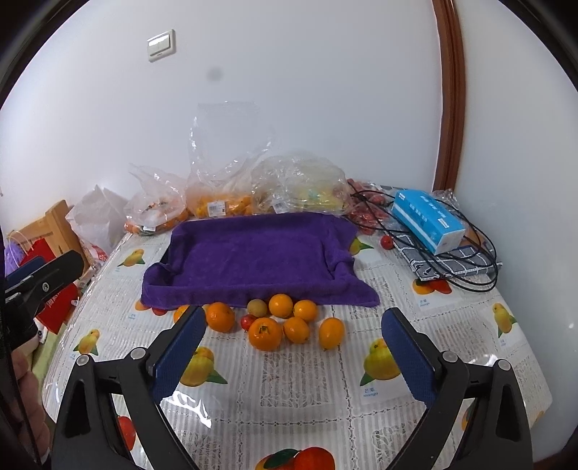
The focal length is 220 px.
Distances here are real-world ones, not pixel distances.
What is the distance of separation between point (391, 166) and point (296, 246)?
0.40 m

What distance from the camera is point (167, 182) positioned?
1.351 ft

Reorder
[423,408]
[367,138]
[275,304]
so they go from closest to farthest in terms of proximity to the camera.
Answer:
[423,408], [275,304], [367,138]

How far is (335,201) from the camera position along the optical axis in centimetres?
42.7

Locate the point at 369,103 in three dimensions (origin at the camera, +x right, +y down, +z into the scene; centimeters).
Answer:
(20.3, -37.4, 47.5)

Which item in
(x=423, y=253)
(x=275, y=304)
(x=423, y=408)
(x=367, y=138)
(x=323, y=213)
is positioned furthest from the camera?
(x=367, y=138)

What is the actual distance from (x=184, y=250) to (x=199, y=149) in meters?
0.20

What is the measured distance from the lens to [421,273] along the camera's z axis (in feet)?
1.06

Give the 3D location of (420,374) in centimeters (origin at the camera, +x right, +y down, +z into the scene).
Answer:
(4.9, 4.9, 6.4)

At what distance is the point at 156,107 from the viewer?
1.489 feet

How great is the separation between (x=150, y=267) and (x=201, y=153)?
223 millimetres

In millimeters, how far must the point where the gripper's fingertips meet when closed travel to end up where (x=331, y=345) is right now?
158

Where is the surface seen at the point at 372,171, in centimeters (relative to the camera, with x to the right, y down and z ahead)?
(23.2, -21.6, 59.2)

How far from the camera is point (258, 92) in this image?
18.15 inches

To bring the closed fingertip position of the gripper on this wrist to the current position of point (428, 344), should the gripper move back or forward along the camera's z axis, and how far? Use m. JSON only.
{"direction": "back", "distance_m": 0.058}

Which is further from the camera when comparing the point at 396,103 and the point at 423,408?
the point at 396,103

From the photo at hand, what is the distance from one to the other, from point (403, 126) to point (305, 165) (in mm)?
396

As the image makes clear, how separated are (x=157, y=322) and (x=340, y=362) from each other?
287 mm

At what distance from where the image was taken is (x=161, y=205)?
0.44 metres

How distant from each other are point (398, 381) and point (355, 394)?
2.20 inches

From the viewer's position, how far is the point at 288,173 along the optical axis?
13.40 inches

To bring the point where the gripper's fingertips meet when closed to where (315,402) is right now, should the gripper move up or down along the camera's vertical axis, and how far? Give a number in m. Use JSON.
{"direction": "down", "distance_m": 0.138}

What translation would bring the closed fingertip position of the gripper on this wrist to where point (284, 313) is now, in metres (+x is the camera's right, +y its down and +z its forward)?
(-0.012, 0.056, 0.165)

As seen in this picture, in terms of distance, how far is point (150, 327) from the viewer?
11.39 inches

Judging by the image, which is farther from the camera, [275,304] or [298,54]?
[298,54]

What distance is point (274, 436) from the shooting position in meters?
0.17
